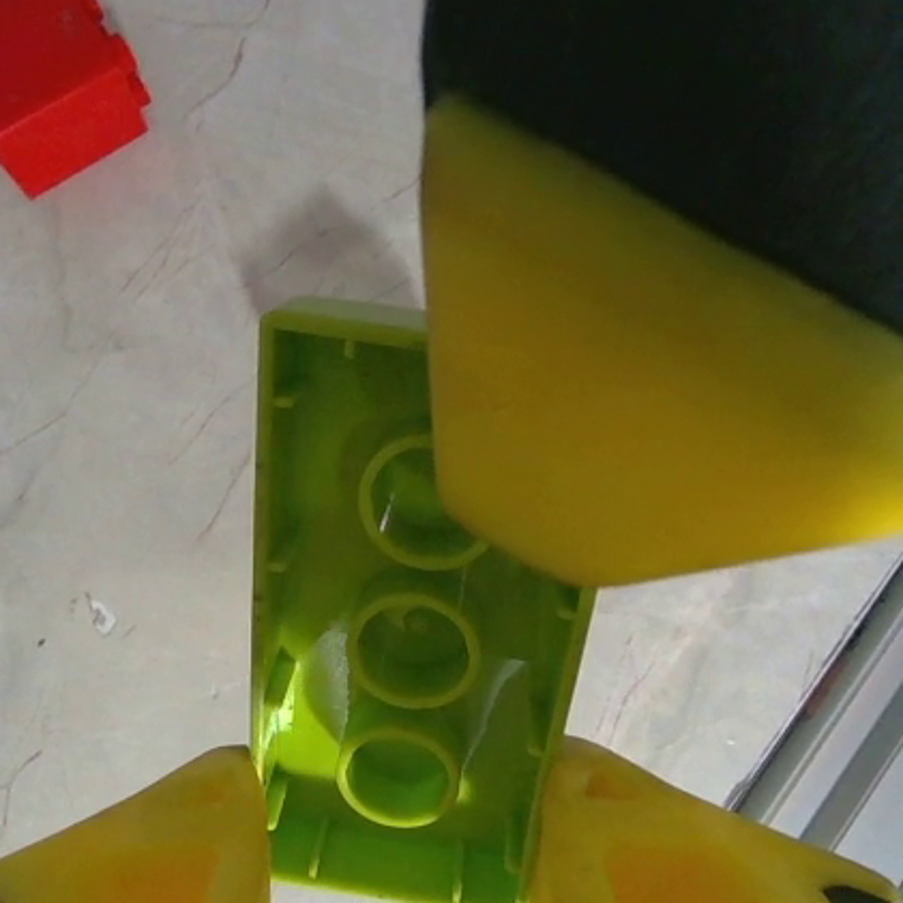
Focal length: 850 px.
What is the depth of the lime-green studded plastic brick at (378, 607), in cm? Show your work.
Actual span ≈ 3.1 cm
Edge pixels: (257, 604), (589, 614)
Span in pixels = √((589 - 257)² + (614 - 604)²) = 332 px
Distance = focal length × actual span / span in pixels = 850 × 3.1 / 332 = 7.9 cm
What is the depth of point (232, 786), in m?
0.081
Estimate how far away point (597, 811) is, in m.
0.075
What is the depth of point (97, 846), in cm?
7.0
